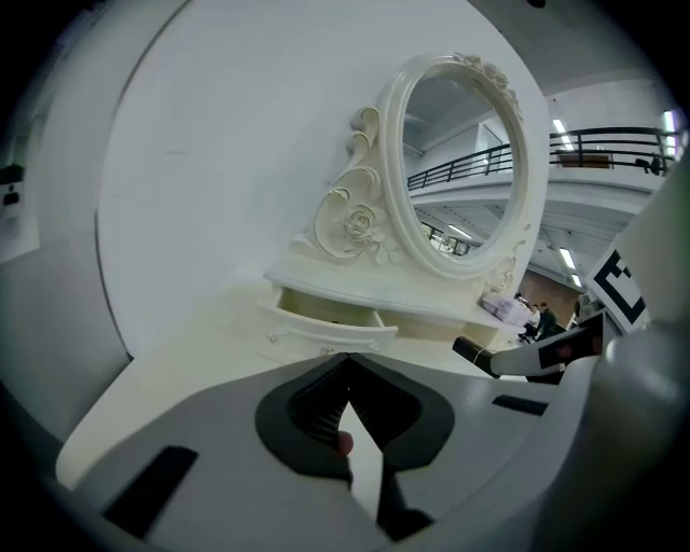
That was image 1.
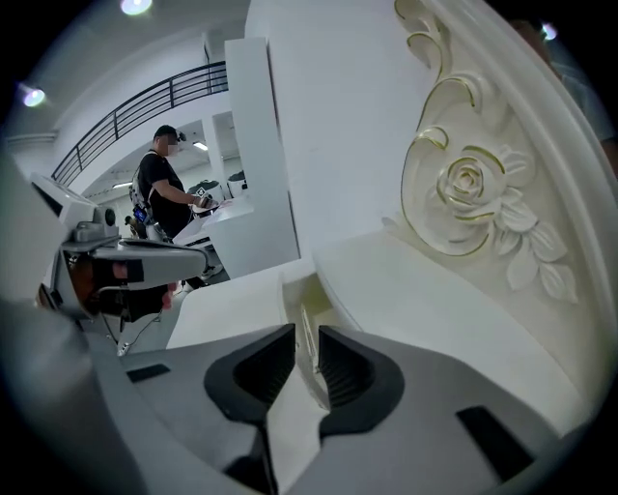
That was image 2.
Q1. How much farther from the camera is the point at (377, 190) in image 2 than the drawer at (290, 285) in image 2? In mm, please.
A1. 66 millimetres

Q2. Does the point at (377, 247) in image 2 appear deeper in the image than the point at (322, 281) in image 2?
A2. Yes

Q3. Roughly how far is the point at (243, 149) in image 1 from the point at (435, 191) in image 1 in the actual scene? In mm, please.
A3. 5432 millimetres

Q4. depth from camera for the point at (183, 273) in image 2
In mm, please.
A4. 110 millimetres

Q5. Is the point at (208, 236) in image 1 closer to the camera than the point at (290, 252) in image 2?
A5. Yes

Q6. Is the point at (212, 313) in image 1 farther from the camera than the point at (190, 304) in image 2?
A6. No

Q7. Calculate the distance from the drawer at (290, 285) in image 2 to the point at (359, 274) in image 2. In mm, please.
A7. 85 millimetres

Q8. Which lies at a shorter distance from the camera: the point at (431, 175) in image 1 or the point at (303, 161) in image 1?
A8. The point at (303, 161) in image 1

